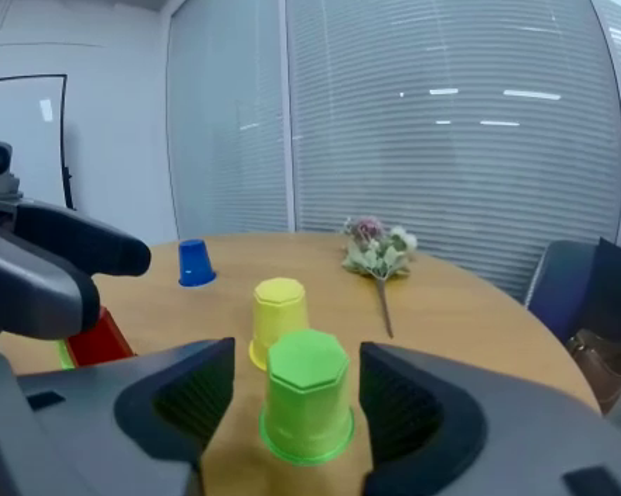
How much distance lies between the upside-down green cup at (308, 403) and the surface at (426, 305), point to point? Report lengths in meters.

0.286 meters.

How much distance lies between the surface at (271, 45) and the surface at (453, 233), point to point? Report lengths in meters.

0.987 meters.

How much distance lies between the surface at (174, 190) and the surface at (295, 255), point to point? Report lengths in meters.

1.279 meters.

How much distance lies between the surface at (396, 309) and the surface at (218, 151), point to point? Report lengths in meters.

1.074 meters.

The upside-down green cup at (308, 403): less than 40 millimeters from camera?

No.

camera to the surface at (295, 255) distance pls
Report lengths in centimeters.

53.2 centimeters.

